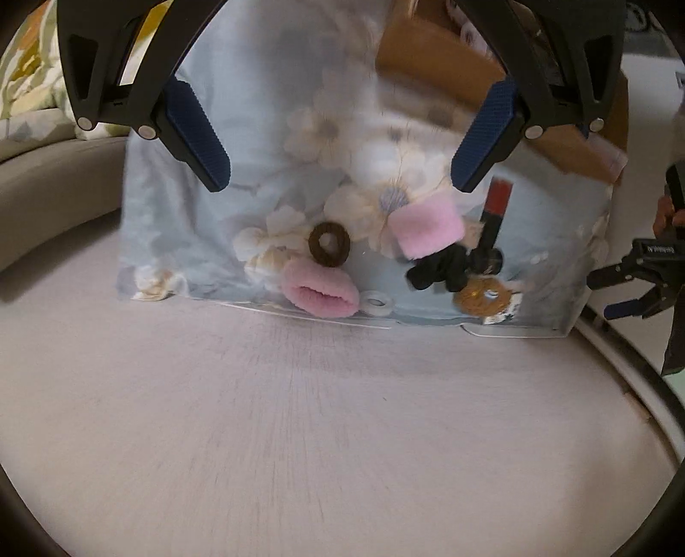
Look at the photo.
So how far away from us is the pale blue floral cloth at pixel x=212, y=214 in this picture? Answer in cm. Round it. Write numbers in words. Twenty-three centimetres.
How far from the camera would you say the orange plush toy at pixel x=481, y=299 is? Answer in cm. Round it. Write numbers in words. Twenty-nine centimetres.
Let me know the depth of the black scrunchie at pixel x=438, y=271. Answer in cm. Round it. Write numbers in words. Twenty-six centimetres.
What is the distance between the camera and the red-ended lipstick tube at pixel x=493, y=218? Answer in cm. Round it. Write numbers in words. Twenty-six centimetres.
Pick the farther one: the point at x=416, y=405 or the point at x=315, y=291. The point at x=315, y=291.
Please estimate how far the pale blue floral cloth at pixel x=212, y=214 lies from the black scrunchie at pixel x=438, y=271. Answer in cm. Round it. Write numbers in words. Twenty-three centimetres.
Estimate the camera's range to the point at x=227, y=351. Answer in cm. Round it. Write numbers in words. Eighteen centimetres.
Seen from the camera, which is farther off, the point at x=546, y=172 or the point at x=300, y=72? The point at x=546, y=172.
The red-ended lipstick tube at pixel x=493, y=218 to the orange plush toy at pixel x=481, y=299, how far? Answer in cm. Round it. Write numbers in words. Ten centimetres.
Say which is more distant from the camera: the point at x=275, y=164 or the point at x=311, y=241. The point at x=311, y=241.
